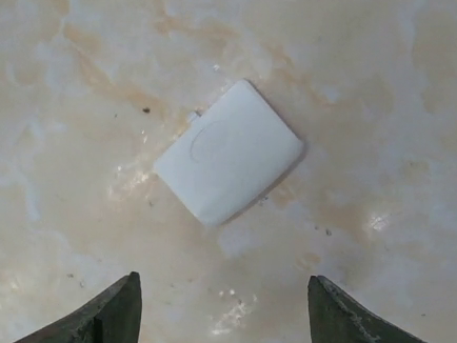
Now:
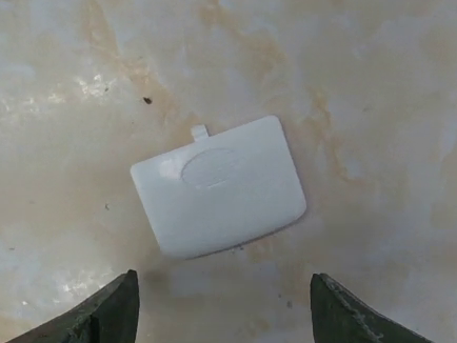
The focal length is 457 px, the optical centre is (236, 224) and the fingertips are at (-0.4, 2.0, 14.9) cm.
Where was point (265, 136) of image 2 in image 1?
[242, 98]
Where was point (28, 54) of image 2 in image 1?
[56, 115]
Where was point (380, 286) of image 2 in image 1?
[406, 188]
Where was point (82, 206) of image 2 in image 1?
[133, 210]
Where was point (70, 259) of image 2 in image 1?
[141, 254]
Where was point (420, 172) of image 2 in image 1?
[394, 69]
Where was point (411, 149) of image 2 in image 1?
[376, 54]
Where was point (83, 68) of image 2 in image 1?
[95, 108]
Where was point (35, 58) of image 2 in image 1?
[61, 115]
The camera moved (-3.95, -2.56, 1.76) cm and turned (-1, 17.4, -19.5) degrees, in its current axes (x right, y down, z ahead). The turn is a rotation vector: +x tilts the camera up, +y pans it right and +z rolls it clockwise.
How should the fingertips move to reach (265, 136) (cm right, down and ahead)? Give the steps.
Match in image 1: (242, 98)
Lens distortion: small
With the camera's turn undone = (242, 98) rotated by (1, -17.4, 19.5) degrees = (148, 71)
Shift in x = 148 − 265 = -117 px
Pixels from centre = 148 − 236 = -88 px
Depth = (focal length × move right − pixels from centre × move ahead) ÷ shift = (457 × (-3.95) − (-88) × 1.76) ÷ (-117) = (-1805.15 − (-154.88)) ÷ (-117) = -1650.27 ÷ (-117) = 14.1 cm
Right of the camera = (x − centre x) × depth ÷ focal length = (265 − 236) × 14.1 ÷ 457 = 0.9 cm
Down from the camera = (y − centre y) × depth ÷ focal length = (136 − 224) × 14.1 ÷ 457 = -2.7 cm
Offset = (right, down, depth) − fingertips = (0.9, -2.7, 14.1) − (-0.4, 2.0, 14.9) = (1.3, -4.7, -0.8) cm
Between the fingers? no
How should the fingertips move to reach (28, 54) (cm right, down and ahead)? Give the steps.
Match in image 1: (56, 115)
Lens distortion: small
With the camera's turn undone = (56, 115) rotated by (1, -17.4, 19.5) degrees = (-69, -3)
Shift in x = -69 − 28 = -97 px
Pixels from centre = -69 − 236 = -305 px
Depth = (focal length × move right − pixels from centre × move ahead) ÷ shift = (457 × (-3.95) − (-305) × 1.76) ÷ (-97) = (-1805.15 − (-536.8)) ÷ (-97) = -1268.35 ÷ (-97) = 13.1 cm
Right of the camera = (x − centre x) × depth ÷ focal length = (28 − 236) × 13.1 ÷ 457 = -6.0 cm
Down from the camera = (y − centre y) × depth ÷ focal length = (54 − 224) × 13.1 ÷ 457 = -4.9 cm
Offset = (right, down, depth) − fingertips = (-6.0, -4.9, 13.1) − (-0.4, 2.0, 14.9) = (-5.6, -6.9, -1.8) cm
Between the fingers? no
